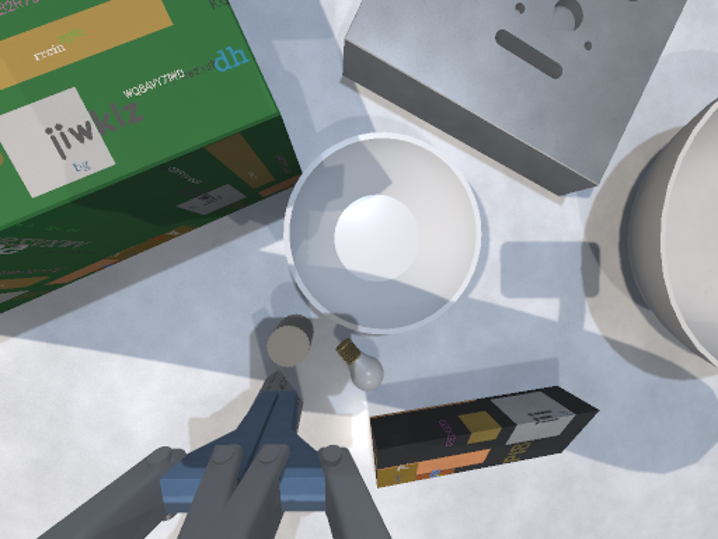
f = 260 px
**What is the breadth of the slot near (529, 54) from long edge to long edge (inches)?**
0.4

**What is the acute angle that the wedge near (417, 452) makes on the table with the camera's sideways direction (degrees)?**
6

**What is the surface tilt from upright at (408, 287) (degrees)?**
45

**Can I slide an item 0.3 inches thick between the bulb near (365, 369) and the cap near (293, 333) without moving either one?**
yes

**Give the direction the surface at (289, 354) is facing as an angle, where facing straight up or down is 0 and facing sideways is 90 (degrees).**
0

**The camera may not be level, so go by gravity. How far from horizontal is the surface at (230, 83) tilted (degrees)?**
0

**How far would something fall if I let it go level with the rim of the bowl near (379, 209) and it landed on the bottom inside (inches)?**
1.1

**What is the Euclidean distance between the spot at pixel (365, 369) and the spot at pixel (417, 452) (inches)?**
2.4

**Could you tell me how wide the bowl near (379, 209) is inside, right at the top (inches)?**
4.2

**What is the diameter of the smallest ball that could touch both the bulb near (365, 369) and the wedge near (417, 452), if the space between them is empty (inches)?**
1.0

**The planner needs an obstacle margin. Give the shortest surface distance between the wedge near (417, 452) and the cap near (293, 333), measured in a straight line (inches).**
2.7

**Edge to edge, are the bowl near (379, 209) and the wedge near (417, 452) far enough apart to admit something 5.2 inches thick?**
no

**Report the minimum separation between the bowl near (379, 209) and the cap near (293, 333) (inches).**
0.6

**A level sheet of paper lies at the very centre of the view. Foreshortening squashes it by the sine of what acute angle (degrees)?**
84

